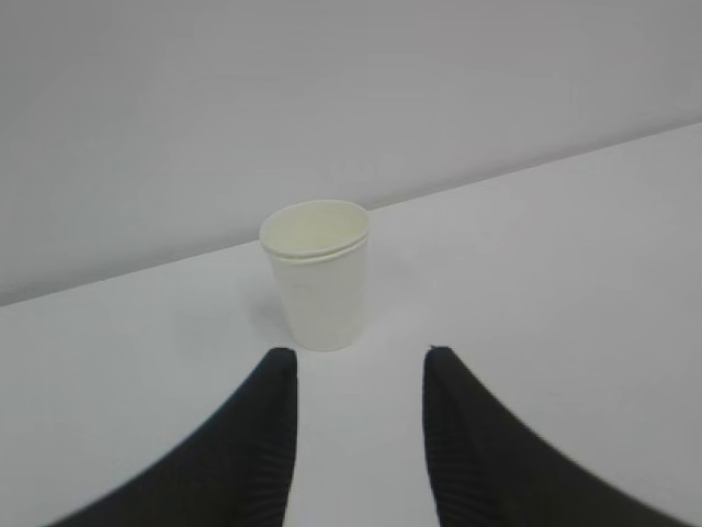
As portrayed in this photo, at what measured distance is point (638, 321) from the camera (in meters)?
0.371

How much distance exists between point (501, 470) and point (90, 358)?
376 millimetres

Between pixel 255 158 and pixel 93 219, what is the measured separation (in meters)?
0.149

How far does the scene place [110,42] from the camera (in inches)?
16.02

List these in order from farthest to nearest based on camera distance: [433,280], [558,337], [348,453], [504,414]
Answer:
[433,280] > [558,337] > [348,453] > [504,414]

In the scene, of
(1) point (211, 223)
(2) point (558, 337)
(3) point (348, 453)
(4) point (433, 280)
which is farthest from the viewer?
(1) point (211, 223)

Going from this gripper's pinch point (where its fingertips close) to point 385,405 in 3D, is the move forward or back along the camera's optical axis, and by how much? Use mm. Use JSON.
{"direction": "forward", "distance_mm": 203}

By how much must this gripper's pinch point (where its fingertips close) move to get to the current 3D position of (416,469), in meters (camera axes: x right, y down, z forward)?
(0.032, 0.085, 0.163)

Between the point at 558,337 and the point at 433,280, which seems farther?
the point at 433,280

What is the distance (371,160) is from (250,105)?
0.456 feet

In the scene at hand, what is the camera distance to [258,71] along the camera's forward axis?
0.462 m

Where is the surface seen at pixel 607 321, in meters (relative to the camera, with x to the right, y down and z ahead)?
(0.176, 0.052, 0.374)

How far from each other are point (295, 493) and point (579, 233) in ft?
1.100

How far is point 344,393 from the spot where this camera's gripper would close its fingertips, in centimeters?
22.3

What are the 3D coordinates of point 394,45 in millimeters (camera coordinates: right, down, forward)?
(40, -184, 499)

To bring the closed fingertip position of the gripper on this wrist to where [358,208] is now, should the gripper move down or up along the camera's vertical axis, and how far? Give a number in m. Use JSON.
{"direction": "up", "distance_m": 0.057}

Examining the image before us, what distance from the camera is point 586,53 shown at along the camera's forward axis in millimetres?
589

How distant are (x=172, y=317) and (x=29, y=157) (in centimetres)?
16.9

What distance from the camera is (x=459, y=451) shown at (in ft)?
0.283

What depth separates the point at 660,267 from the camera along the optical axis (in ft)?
1.393

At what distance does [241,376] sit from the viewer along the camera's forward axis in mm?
356

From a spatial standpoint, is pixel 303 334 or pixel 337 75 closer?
pixel 303 334

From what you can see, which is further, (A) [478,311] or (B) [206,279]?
(B) [206,279]

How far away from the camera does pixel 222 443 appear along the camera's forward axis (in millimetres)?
80

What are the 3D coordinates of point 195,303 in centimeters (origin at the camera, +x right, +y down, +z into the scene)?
(-12.5, 4.7, 43.5)

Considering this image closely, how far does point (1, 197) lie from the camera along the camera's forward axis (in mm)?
433

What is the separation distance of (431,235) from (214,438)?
42.8 centimetres
